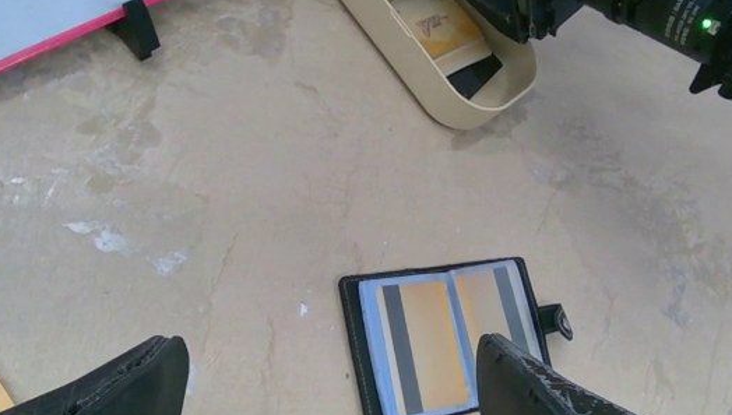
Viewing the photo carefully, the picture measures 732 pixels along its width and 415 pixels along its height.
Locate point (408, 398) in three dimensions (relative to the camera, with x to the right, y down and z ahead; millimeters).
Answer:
(27, 123, 379)

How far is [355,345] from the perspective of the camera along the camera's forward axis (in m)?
0.38

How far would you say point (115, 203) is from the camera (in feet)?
1.17

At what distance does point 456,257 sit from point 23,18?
313 millimetres

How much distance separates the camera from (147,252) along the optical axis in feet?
1.16

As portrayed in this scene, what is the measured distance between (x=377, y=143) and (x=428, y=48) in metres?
0.09

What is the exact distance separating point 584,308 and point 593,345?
1.19 inches

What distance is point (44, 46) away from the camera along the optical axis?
0.35 metres

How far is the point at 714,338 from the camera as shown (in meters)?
0.53

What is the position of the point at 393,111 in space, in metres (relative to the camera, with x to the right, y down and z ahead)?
(0.020, -0.073, 0.464)

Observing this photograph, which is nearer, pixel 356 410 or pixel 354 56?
pixel 356 410

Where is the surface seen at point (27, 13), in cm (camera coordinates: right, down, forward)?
(-19.0, -10.8, 33.9)

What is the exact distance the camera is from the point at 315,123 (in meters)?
0.43

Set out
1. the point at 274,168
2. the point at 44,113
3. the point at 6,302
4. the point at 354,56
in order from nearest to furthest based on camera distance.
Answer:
the point at 6,302 < the point at 44,113 < the point at 274,168 < the point at 354,56

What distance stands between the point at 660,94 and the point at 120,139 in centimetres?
51.0

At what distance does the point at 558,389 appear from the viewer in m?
0.10

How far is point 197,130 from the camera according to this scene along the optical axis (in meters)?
0.39

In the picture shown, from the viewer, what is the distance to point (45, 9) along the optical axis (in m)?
0.34

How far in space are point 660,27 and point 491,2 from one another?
12.2 centimetres

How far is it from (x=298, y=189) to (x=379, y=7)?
14.8cm

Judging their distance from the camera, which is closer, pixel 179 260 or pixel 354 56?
pixel 179 260

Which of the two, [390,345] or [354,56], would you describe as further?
[354,56]

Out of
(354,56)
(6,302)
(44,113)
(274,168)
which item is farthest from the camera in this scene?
(354,56)
